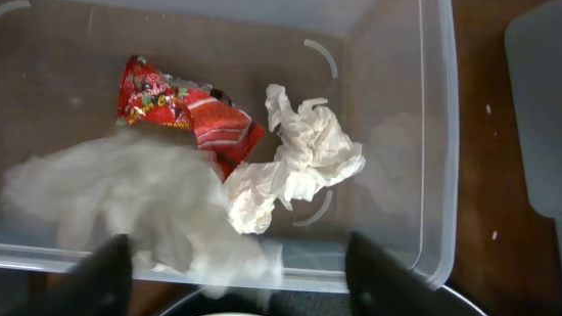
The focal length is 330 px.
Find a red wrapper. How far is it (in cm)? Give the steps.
Pixel: (161, 100)
Edges: (123, 80), (250, 149)
Size in the image = √((250 − 123)² + (149 − 80)²) = 145 px
Physical size ≈ 8.8 cm
Depth = focal length × physical size ÷ size in the image = 330 × 8.8 ÷ 145 = 20.0 cm
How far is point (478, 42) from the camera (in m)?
0.289
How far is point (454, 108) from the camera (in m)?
0.160
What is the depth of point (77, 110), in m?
0.241
